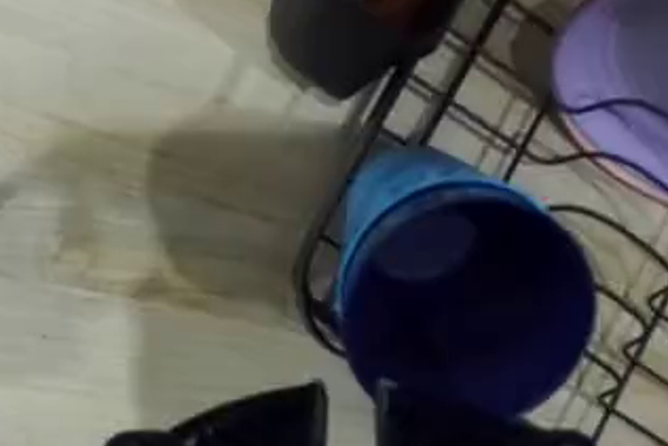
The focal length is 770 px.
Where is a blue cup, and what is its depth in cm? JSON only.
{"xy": [468, 290], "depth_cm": 30.5}
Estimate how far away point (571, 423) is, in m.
0.401
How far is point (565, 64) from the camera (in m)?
0.331
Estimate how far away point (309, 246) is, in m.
0.334
